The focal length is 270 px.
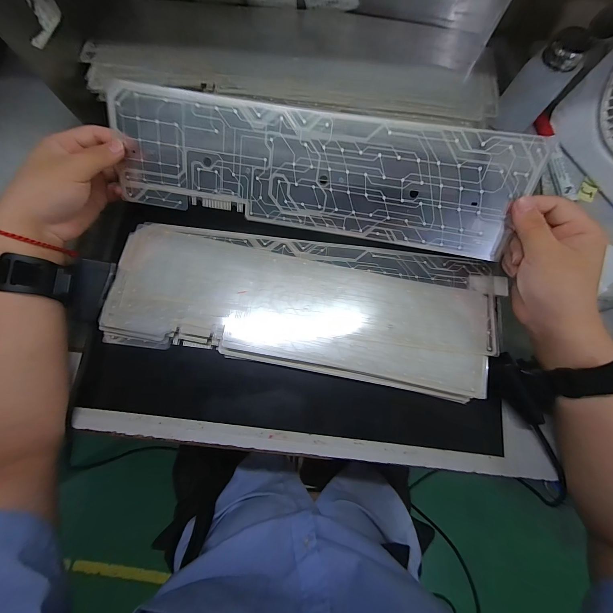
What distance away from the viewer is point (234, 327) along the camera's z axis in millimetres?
295

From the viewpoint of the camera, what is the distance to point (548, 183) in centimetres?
37.1

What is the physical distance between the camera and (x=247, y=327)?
0.967 feet

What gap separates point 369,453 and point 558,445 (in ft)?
0.64

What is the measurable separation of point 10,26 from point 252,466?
1.955 ft

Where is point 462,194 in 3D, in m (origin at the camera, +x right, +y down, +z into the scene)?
(0.154, -0.110, 0.267)

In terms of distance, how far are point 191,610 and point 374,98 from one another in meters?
0.50

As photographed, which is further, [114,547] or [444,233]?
[114,547]

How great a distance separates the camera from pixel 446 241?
0.945ft

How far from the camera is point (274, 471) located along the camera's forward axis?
44.1 centimetres

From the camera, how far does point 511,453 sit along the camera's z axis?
29.5 cm

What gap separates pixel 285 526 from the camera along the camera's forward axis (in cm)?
32.5

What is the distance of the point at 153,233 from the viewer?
32.2 cm

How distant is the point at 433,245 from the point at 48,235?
1.311ft

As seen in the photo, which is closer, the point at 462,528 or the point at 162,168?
the point at 162,168

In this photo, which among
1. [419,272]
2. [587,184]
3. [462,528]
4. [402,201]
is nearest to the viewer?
[402,201]

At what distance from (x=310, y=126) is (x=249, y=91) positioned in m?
0.09

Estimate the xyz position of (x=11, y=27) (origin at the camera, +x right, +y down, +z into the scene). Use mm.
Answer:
(-268, -253, 246)

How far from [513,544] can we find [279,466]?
39.39 inches

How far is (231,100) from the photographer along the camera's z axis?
0.886 ft

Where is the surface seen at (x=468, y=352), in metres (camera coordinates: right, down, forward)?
(0.176, 0.050, 0.295)

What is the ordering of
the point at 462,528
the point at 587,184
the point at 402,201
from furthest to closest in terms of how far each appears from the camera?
the point at 462,528, the point at 587,184, the point at 402,201

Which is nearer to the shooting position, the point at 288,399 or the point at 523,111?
the point at 288,399
